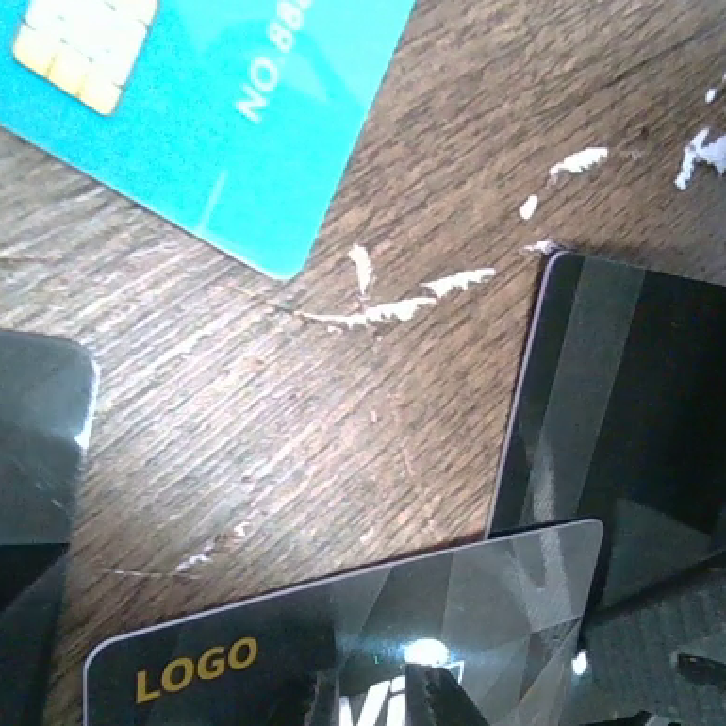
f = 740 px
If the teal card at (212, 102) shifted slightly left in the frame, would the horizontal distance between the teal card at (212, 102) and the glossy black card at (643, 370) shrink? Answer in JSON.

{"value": "no"}

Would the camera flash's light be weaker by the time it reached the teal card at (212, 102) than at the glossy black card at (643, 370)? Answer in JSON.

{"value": "no"}

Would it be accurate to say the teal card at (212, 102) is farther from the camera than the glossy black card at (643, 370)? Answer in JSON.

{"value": "no"}

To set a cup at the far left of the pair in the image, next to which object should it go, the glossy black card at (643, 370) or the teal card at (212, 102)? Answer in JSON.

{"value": "the teal card"}

